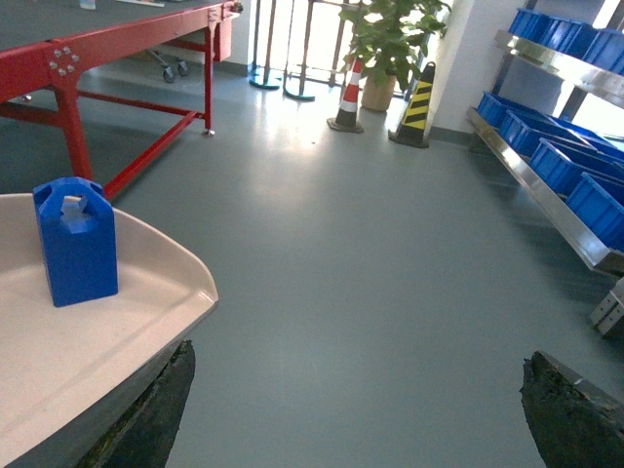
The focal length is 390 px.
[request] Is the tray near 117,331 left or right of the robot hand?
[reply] Confirmed: left.
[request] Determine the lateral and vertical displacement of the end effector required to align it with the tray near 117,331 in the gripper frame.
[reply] You'd move 0.157 meters left and 0.129 meters down.
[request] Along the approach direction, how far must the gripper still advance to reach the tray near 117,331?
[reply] 0.133 meters more.
